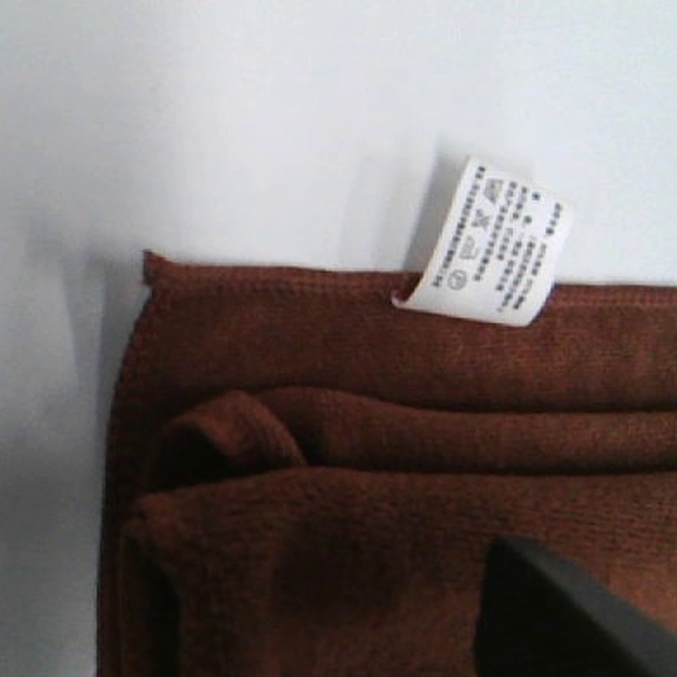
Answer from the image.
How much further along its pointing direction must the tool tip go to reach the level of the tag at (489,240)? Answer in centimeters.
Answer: 5.4
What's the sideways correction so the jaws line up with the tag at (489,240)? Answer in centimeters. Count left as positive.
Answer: -4.9
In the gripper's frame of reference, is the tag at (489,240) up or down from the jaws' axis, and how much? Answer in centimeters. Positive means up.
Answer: 4.0
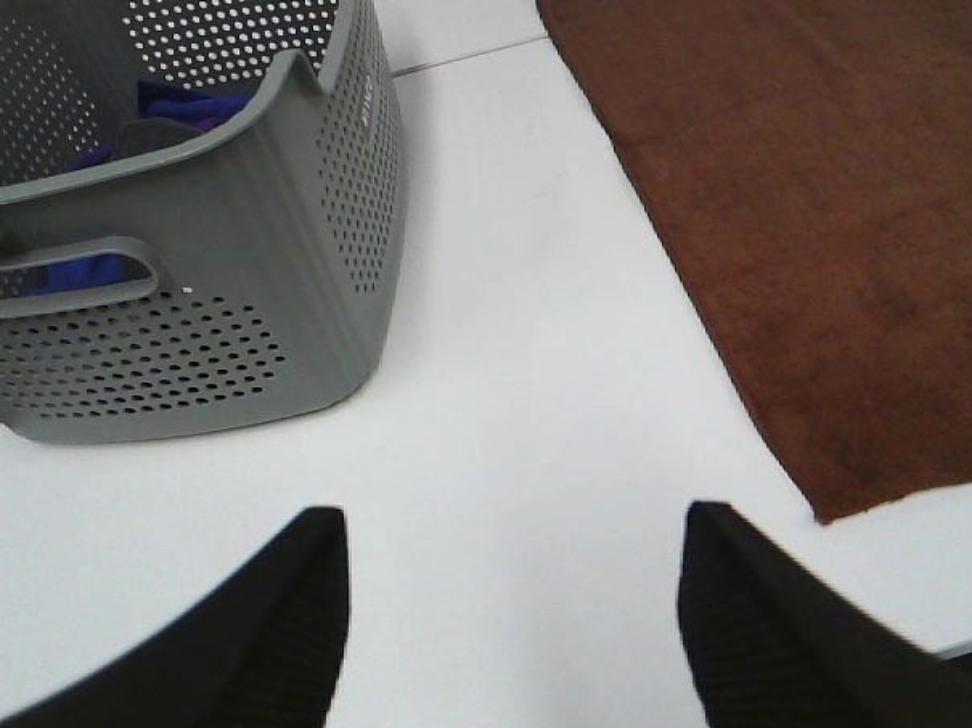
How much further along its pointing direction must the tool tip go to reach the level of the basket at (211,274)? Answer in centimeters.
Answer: 24.9
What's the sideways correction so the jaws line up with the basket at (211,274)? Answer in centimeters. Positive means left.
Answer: 13.2
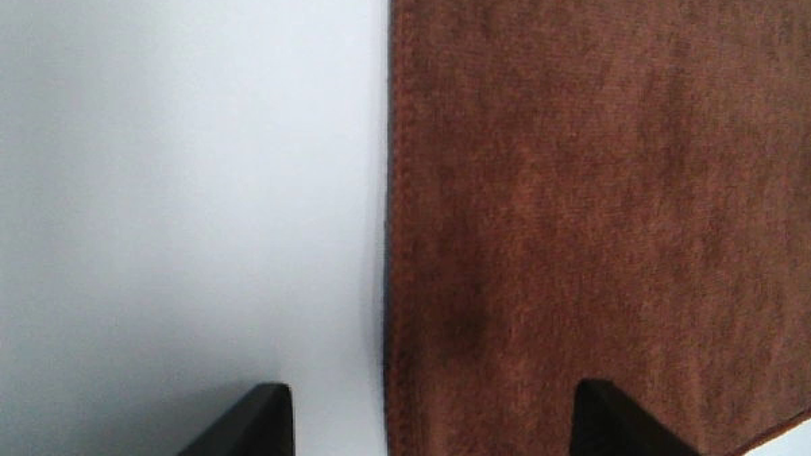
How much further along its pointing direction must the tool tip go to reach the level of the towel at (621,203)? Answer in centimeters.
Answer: 7.5
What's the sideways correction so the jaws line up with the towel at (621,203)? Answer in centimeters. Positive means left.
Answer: -5.4
